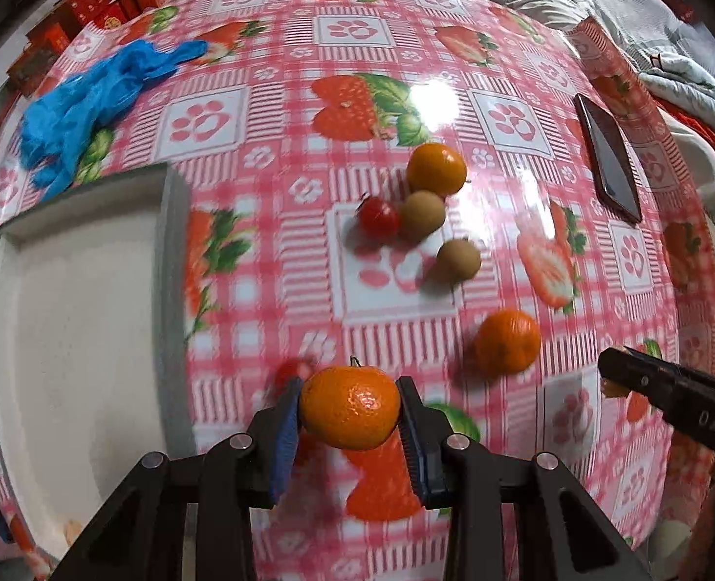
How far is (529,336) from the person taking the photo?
0.140m

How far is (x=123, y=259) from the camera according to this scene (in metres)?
0.150

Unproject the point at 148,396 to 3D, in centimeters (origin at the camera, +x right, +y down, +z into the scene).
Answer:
(-12.2, 6.0, 13.8)

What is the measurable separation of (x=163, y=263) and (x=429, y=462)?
5.69 inches

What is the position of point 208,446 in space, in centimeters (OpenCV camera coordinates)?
(-8.5, 8.9, 14.1)

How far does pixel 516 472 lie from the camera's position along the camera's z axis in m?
0.064

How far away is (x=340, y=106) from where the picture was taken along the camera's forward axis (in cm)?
19.1

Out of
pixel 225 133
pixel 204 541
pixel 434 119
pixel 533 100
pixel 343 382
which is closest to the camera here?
pixel 204 541

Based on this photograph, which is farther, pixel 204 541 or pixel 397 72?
pixel 397 72

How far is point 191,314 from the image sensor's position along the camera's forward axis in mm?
154

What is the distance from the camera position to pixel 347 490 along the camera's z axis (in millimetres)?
145

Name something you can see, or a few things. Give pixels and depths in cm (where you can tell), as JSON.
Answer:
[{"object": "cherry tomato", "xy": [377, 215], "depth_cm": 15.5}, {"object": "white tray", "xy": [78, 344]}, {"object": "tangerine", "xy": [349, 407], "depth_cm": 9.0}]

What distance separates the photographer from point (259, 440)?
75mm

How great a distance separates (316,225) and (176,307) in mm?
92

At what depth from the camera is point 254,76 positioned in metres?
0.191

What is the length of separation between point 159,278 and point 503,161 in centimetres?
24.1

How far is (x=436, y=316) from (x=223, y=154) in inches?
6.79

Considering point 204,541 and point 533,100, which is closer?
point 204,541
